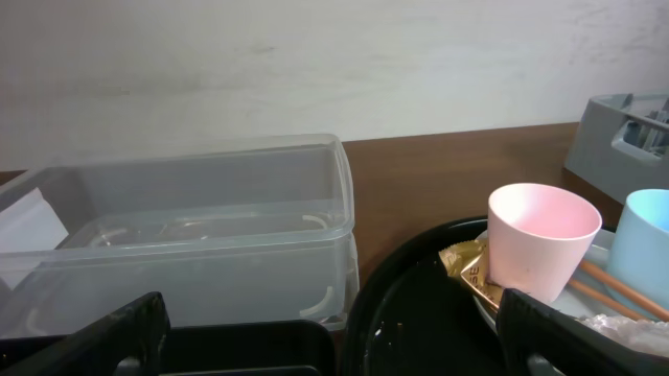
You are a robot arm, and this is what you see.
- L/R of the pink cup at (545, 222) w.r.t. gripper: right
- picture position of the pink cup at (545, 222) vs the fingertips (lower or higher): higher
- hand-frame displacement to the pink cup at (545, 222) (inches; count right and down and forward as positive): (7.1, 3.2, 6.9)
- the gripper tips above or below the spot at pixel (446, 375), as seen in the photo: above
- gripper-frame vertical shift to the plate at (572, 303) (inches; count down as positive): 5.7
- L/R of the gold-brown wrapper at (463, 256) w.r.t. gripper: right
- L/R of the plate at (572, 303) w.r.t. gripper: right
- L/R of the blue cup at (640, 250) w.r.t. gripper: right
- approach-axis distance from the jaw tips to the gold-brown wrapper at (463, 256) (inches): 6.3
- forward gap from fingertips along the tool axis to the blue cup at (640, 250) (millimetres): 135
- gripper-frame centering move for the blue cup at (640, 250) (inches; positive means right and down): (9.0, 3.1)
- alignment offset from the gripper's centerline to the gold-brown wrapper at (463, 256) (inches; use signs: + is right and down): (4.3, 4.1)
